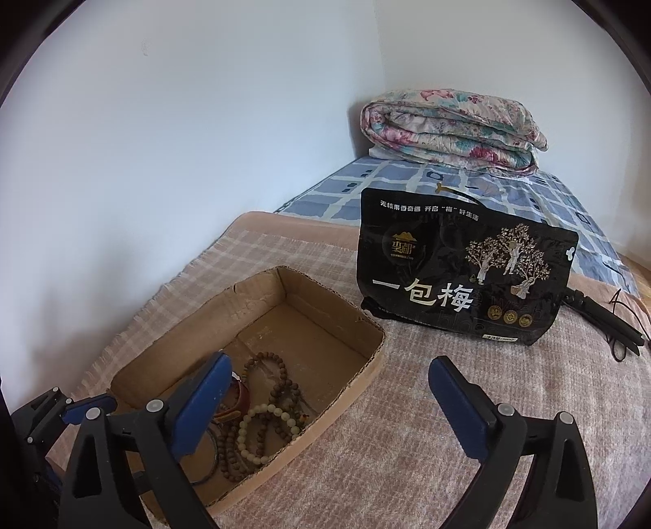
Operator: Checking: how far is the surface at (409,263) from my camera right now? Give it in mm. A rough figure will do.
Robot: 247 mm
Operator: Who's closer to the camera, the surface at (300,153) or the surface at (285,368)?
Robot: the surface at (285,368)
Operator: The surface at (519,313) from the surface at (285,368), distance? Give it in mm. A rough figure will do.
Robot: 256 mm
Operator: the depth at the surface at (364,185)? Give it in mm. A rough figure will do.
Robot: 703 mm
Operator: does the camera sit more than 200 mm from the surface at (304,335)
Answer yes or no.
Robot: yes
